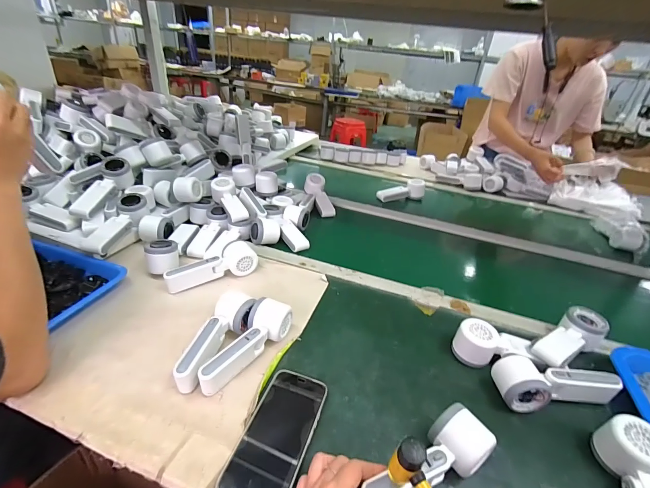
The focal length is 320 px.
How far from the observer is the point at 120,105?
3.215 ft

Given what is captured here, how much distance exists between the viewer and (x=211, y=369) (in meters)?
0.419

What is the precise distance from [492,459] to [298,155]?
1.252m

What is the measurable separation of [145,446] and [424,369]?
379mm

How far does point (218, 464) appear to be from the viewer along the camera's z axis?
360 mm

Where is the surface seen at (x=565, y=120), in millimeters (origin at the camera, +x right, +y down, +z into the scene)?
(1030, -527, 1377)

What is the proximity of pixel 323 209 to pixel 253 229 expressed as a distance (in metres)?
0.242

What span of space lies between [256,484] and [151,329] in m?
0.287

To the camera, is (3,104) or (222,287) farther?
(222,287)

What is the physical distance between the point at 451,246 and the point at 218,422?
112.0 cm

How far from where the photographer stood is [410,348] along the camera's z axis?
52.0 centimetres

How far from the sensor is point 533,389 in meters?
0.431

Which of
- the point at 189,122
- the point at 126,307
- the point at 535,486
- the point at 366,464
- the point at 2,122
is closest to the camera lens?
the point at 366,464

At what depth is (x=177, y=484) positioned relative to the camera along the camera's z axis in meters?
0.343

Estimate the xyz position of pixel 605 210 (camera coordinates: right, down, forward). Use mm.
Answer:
(907, -108, 1039)

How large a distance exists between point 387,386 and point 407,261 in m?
0.607

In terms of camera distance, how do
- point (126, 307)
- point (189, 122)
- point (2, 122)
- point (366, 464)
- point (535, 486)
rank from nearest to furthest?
1. point (366, 464)
2. point (535, 486)
3. point (2, 122)
4. point (126, 307)
5. point (189, 122)

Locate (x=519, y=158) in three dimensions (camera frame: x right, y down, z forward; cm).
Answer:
(82.7, -36.2, 136.9)

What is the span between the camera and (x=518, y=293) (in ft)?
4.826

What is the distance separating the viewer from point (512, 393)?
0.438m

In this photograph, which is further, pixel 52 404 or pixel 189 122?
pixel 189 122

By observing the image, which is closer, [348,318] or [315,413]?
[315,413]

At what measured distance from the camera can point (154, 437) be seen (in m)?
0.377
